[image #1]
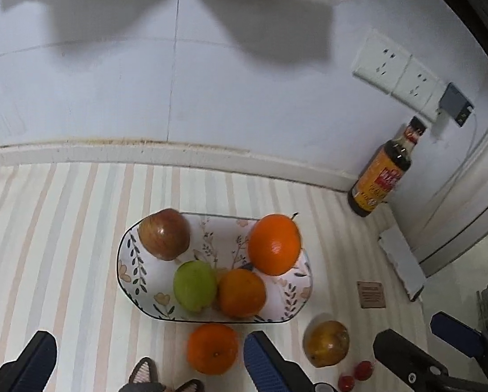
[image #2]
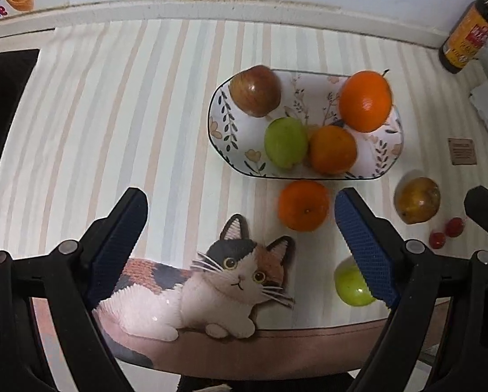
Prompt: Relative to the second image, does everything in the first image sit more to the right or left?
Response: left

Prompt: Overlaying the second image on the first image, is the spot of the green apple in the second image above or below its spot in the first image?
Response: above

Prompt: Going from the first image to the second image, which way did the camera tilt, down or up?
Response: down

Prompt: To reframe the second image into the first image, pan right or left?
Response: right

